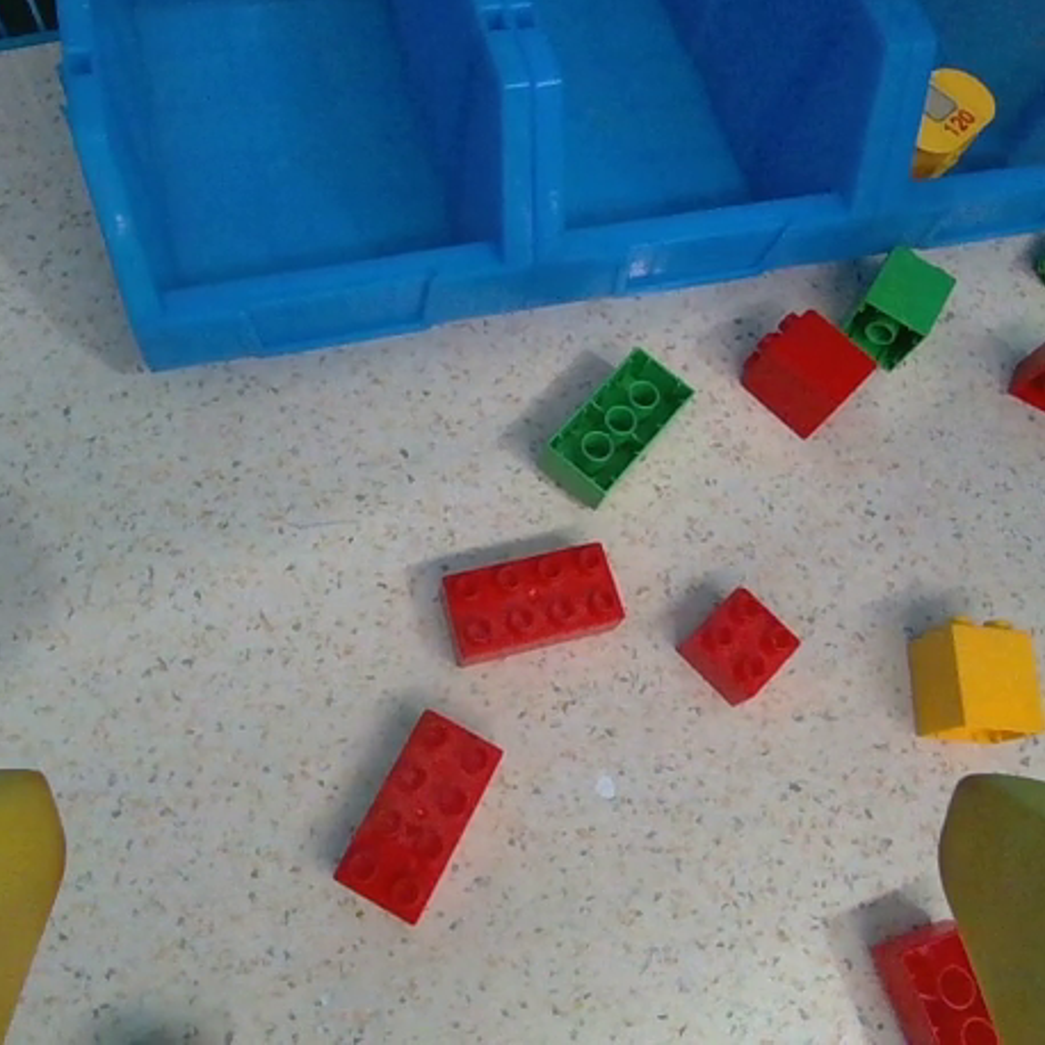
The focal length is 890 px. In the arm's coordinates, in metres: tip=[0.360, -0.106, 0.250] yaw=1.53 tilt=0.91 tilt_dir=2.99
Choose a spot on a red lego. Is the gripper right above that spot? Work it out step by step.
Red lego: at (404, 840)
Where the gripper would land: (408, 875)
Error right in the image ≈ -0.002 m
Error up in the image ≈ 0.011 m
Image right, in the arm's axes = (cos(yaw), sin(yaw)) = (cos(1.53), sin(1.53)) = (0.041, 0.999)
Image up, in the arm's axes = (-sin(yaw), cos(yaw)) = (-0.999, 0.041)
Move = error right * image right + error up * image up = -0.002 * (0.041, 0.999) + 0.011 * (-0.999, 0.041) = (-0.011, -0.002) m
Goal = tip + move = (0.360, -0.106) + (-0.011, -0.002) = (0.349, -0.108) m
Distance to move = sqrt((-0.011)^2 + (-0.002)^2) = 0.011 m
Lined up (within 0.02 m)? 0.011 < 0.02, so yes
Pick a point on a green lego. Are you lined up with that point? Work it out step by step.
Green lego: at (628, 411)
Where the gripper would land: (408, 875)
Error right in the image ≈ 0.082 m
Error up in the image ≈ 0.174 m
Image right, in the arm's axes = (cos(yaw), sin(yaw)) = (cos(1.53), sin(1.53)) = (0.041, 0.999)
Image up, in the arm's axes = (-sin(yaw), cos(yaw)) = (-0.999, 0.041)
Move = error right * image right + error up * image up = 0.082 * (0.041, 0.999) + 0.174 * (-0.999, 0.041) = (-0.170, 0.089) m
Goal = tip + move = (0.360, -0.106) + (-0.170, 0.089) = (0.190, -0.017) m
Distance to move = sqrt((-0.170)^2 + 0.089^2) = 0.192 m
Lined up (within 0.02 m)? 0.192 >= 0.02, so no
